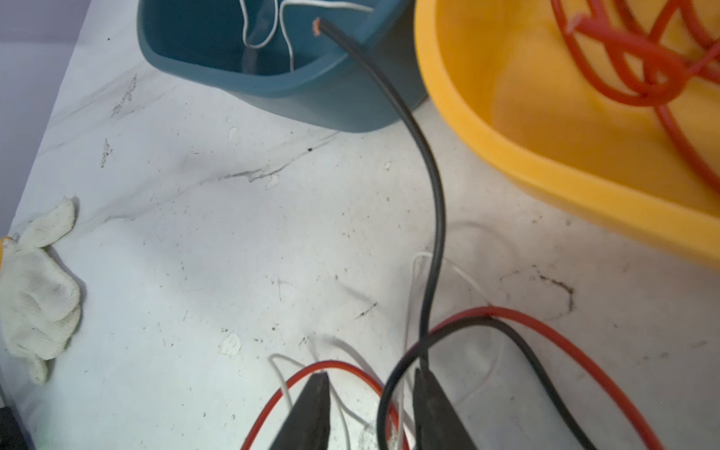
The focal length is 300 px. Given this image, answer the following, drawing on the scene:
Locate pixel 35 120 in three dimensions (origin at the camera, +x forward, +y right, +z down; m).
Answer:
(0.402, -0.426, -0.129)

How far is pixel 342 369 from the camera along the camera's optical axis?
0.479 ft

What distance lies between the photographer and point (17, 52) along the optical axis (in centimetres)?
37.4

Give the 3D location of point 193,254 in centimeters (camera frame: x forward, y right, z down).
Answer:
(21.0, -11.4, 1.8)

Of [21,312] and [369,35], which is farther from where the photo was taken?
[21,312]

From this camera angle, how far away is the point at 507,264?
119 millimetres

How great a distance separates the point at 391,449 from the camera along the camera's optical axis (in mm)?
130

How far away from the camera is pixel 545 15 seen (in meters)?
0.120

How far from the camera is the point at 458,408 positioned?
120 millimetres

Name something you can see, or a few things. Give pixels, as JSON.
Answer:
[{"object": "black cable", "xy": [438, 215]}]

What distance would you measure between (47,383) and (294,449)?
0.347 meters

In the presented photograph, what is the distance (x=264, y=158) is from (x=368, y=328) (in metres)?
0.117

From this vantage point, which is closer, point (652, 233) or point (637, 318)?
point (652, 233)

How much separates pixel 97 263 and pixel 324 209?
0.237 metres

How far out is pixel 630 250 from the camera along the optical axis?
102mm

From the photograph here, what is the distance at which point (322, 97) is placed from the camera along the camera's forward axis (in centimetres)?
10.6

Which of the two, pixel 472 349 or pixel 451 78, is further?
pixel 472 349

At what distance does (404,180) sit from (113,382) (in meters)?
0.257
